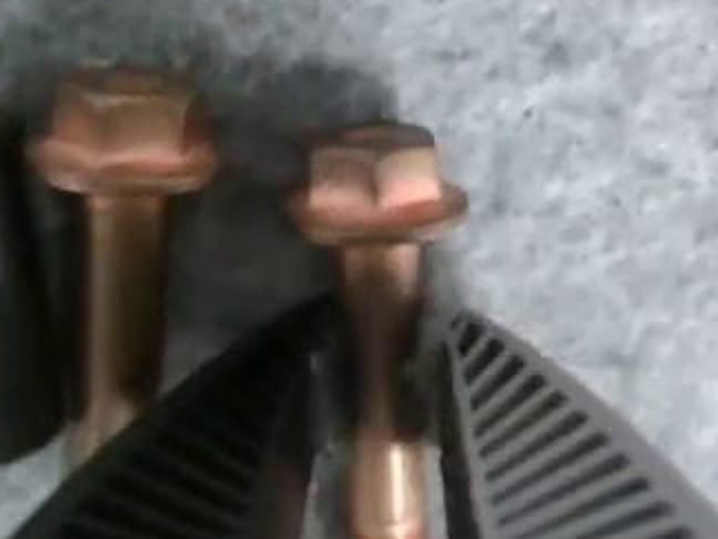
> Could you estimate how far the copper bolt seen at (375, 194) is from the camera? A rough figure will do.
About 4in.
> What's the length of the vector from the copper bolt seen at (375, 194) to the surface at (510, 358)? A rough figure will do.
Best guess: 1in.
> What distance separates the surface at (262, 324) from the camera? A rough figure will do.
Roughly 4in.
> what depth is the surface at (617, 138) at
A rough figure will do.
About 4in.
